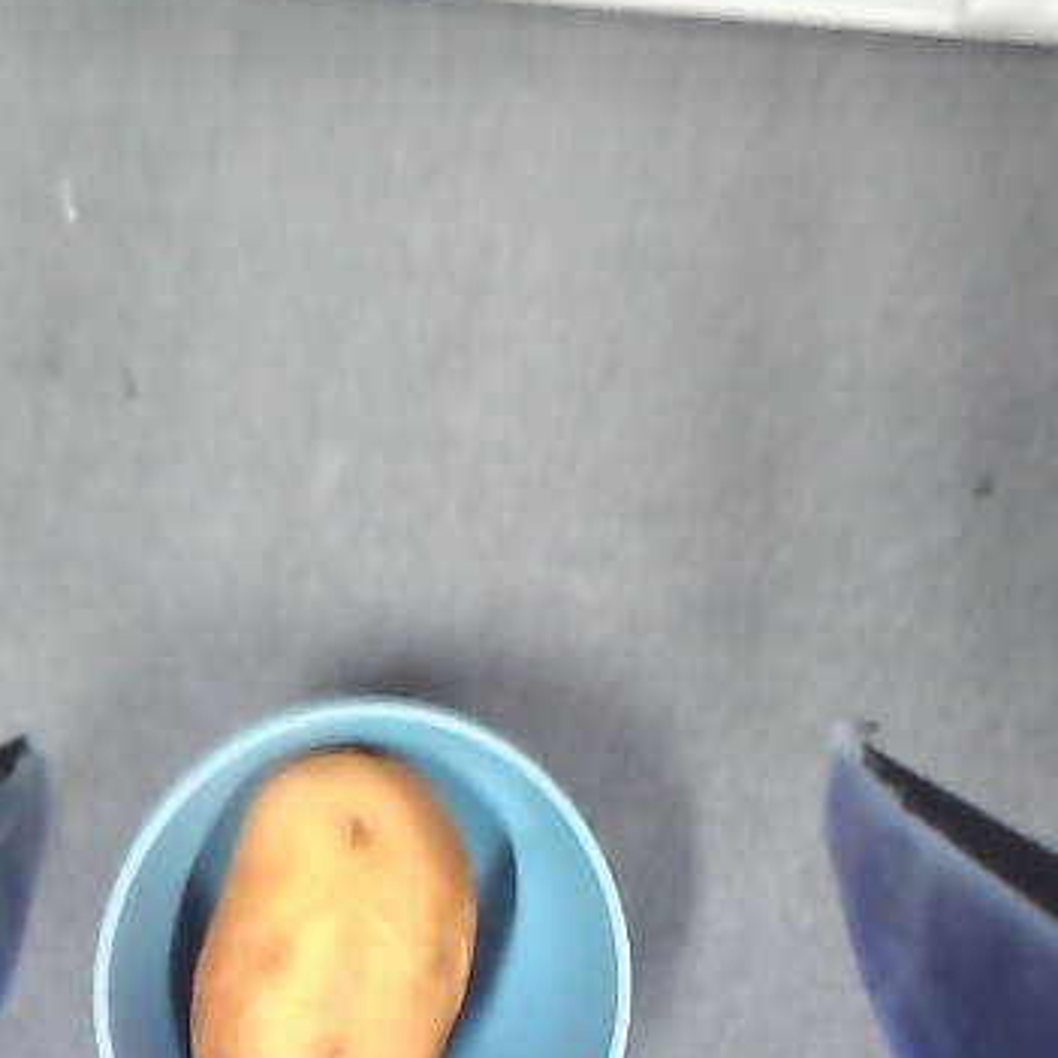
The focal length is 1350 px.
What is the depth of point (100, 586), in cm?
39.3
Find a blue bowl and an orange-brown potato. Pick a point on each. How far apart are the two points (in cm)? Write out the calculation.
Blue bowl: pixel (562, 993), depth ≈ 32.3 cm
Orange-brown potato: pixel (339, 957), depth ≈ 29.6 cm
Gap in the image plane ≈ 5.3 cm
Depth gap = 32.3 - 29.6 = 2.7 cm
Distance = √(gap in the image plane² + depth gap²) = √(5.3² + 2.7²) = 5.9 cm
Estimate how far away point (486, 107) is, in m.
0.43
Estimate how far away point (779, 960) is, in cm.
35.3
